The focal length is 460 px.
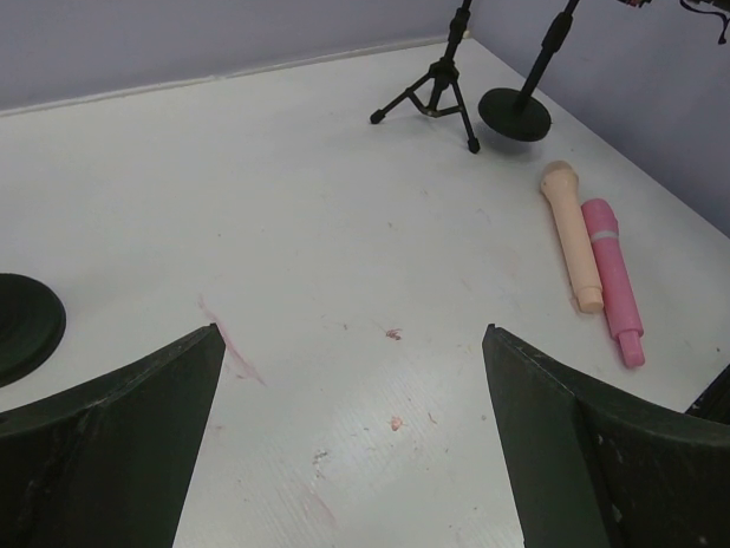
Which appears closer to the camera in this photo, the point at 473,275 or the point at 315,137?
the point at 473,275

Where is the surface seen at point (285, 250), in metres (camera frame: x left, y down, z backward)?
(0.087, -0.025, -0.511)

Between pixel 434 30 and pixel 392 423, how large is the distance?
0.788 m

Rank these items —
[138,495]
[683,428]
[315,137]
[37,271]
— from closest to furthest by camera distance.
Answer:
[683,428]
[138,495]
[37,271]
[315,137]

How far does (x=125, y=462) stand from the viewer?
0.303 ft

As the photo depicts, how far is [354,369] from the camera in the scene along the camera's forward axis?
0.440m

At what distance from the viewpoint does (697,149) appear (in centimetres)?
71.7

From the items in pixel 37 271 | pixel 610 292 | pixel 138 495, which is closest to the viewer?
pixel 138 495

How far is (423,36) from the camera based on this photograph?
2.921ft

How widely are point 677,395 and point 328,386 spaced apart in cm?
38.1

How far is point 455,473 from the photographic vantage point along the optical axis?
0.398m

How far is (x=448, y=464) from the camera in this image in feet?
1.316

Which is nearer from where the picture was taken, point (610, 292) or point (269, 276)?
point (269, 276)

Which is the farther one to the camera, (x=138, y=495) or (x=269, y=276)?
(x=269, y=276)

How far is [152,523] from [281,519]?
28.2 centimetres

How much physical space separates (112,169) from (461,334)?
1.432ft

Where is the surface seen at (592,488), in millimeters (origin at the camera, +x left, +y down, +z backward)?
(-39, 37, -77)

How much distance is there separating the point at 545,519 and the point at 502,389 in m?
0.037

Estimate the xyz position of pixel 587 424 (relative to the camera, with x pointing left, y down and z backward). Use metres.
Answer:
(-0.039, 0.026, -0.079)

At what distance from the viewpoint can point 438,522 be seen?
1.217 ft

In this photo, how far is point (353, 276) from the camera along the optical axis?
507mm

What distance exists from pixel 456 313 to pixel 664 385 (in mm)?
243

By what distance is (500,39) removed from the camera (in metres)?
0.916
